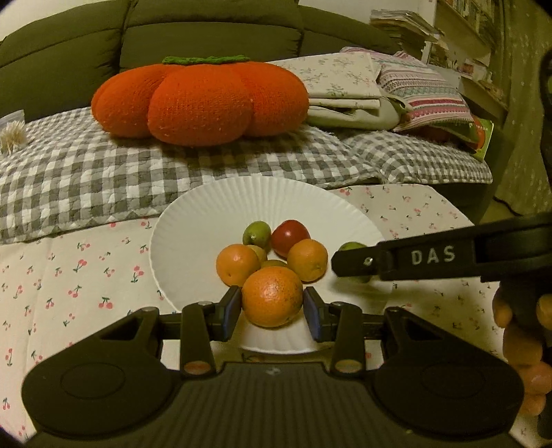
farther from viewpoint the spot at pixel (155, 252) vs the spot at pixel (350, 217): The spot at pixel (350, 217).
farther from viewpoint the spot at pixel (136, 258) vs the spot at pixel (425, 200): The spot at pixel (425, 200).
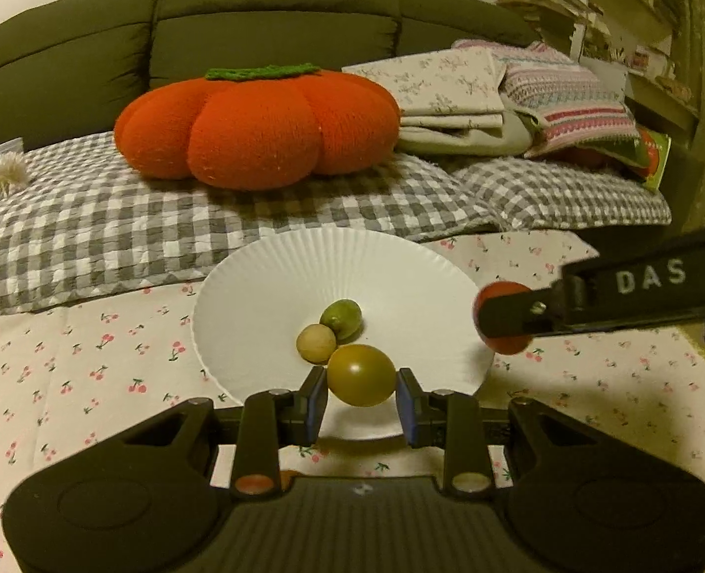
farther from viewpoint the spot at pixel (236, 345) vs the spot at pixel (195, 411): The spot at pixel (236, 345).
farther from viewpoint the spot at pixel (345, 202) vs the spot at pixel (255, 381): The spot at pixel (345, 202).
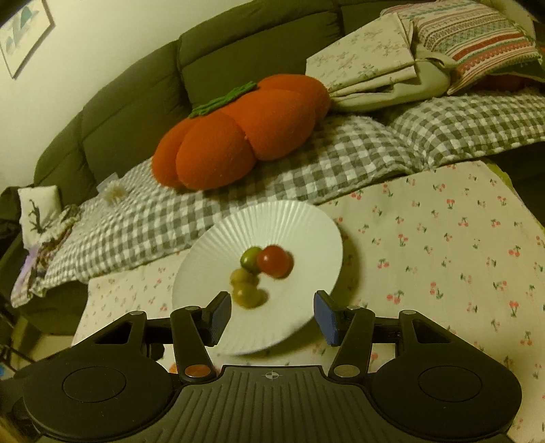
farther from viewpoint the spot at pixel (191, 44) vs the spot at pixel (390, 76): The spot at pixel (191, 44).
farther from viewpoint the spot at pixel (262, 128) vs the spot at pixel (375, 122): The spot at pixel (375, 122).
